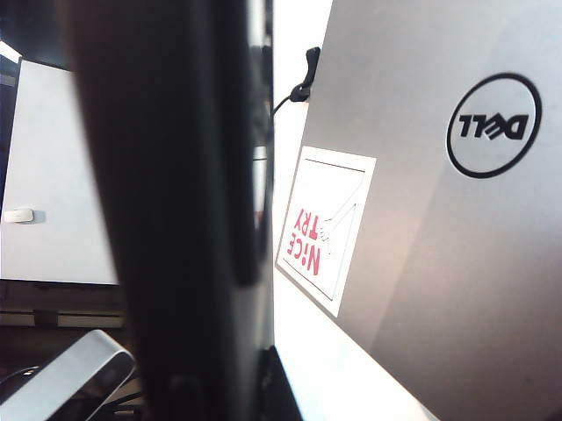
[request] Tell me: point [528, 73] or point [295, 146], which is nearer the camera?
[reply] Point [528, 73]
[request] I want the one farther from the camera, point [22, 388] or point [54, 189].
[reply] Point [54, 189]
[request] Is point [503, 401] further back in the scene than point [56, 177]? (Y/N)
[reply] N
